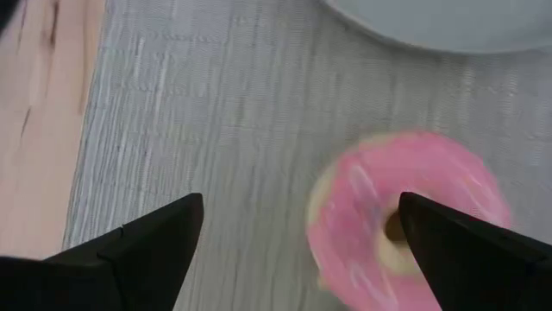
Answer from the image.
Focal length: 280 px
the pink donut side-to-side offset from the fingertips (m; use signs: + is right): +0.044
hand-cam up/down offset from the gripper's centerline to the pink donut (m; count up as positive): +0.017
